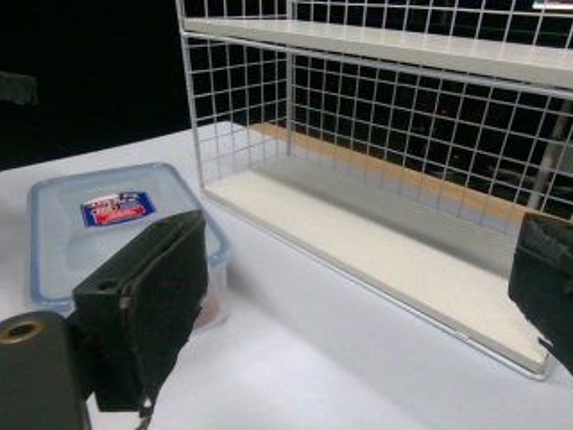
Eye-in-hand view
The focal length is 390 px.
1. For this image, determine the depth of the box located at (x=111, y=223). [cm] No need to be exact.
30
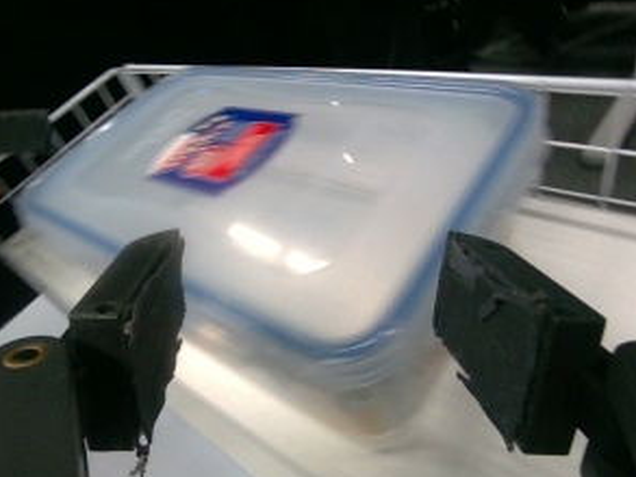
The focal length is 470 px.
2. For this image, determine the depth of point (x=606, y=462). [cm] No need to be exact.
7
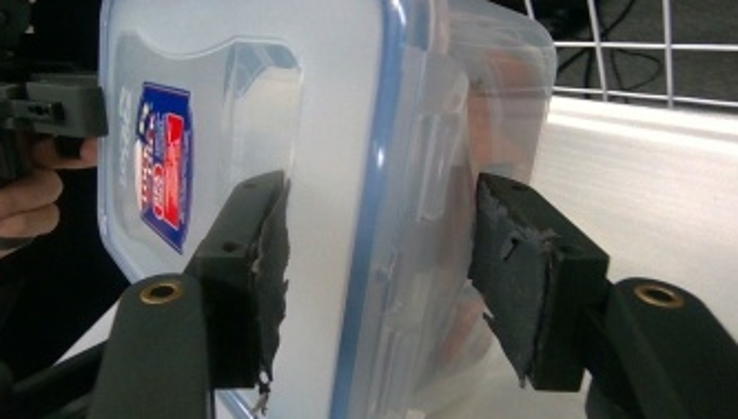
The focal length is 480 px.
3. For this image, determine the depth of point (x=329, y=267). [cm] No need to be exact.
10
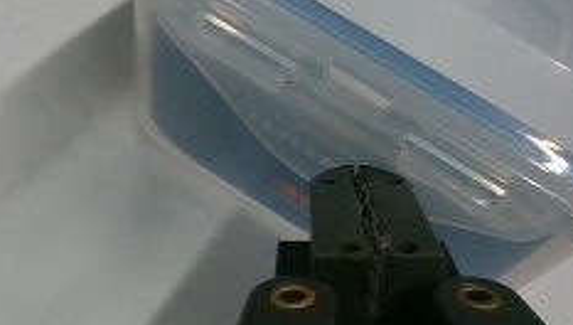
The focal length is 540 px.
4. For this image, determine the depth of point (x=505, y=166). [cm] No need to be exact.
9
